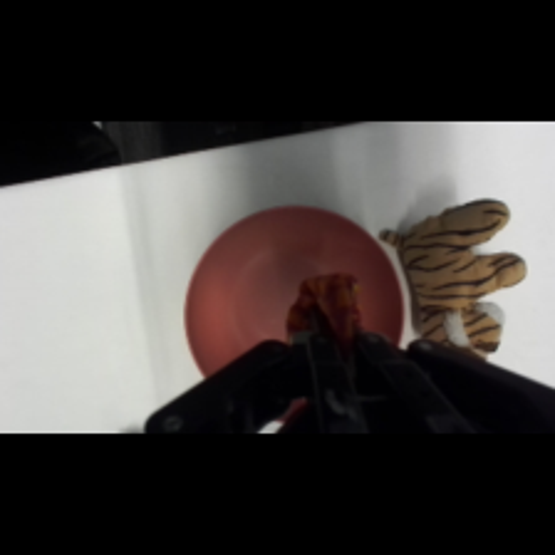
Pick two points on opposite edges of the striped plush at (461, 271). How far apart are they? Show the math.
True size: about 12.2 cm
Edges: (441, 214), (489, 352)
Apparent size = sqrt((489 - 441)^2 + (352 - 214)^2) = 146 px
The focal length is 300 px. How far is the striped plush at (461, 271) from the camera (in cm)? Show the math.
Depth = focal length * true size / apparent size = 300 * 12.2 / 146 = 25.1 cm
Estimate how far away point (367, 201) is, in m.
0.294
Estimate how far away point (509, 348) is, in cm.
30.6
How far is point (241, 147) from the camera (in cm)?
28.9
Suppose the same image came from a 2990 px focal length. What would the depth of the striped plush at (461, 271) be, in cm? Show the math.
Depth = focal length * true size / apparent size = 2990 * 12.2 / 146 = 249.8 cm
